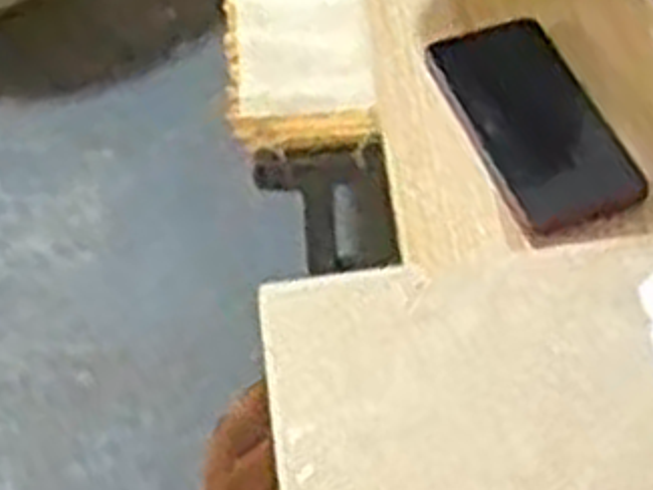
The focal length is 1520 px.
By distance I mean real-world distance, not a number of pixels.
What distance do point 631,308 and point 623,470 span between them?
0.311 feet

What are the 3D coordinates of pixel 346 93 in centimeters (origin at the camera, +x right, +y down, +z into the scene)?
(1.8, -13.7, 136.9)

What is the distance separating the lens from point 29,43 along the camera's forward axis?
2.239 m

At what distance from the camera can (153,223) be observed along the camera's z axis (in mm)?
1860

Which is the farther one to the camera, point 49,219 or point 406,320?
point 49,219

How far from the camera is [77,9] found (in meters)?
2.236

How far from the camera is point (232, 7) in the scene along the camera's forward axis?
4.803 feet

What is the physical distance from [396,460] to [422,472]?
1.4 centimetres

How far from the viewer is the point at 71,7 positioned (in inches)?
87.62

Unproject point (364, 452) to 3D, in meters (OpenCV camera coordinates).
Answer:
(0.019, 0.102, 0.756)

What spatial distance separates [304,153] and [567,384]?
2.019ft

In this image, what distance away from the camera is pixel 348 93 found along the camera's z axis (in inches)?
53.62

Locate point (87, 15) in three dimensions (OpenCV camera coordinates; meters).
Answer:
(-0.351, -0.338, 2.240)

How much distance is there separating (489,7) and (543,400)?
1.043 ft

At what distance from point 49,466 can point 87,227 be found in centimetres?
32.6

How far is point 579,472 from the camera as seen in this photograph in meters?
0.742

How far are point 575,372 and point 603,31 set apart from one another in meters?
0.304

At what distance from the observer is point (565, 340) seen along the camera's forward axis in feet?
2.572

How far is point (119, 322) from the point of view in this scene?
180.1cm
